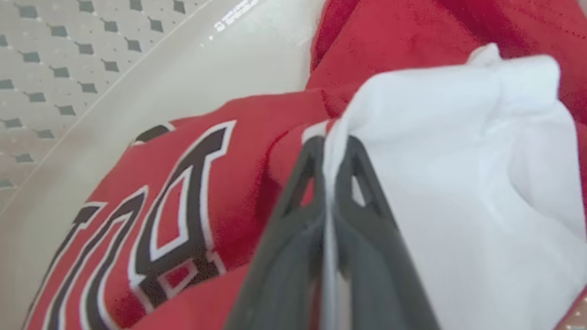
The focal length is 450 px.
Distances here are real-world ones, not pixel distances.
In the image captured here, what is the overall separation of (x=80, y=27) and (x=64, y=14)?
0.035 feet

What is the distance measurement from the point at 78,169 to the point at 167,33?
7.3 centimetres

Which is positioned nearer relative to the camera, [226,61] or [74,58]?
[74,58]

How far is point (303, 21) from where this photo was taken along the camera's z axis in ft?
0.692

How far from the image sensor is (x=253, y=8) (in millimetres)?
207

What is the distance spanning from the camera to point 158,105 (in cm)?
20.6

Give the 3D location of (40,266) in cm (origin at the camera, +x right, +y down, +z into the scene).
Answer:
(-10.9, 4.4, 20.0)

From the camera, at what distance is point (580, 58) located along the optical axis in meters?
0.154

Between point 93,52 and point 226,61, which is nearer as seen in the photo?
point 93,52

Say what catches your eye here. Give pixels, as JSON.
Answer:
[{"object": "jersey", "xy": [173, 225]}]

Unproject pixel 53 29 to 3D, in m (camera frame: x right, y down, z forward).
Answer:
(-0.086, -0.049, 0.160)

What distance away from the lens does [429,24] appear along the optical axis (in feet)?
0.618

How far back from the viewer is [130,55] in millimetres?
196

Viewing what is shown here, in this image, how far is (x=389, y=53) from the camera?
0.189 m

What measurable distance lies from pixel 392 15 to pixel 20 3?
142 mm

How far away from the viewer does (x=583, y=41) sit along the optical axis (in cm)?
15.3
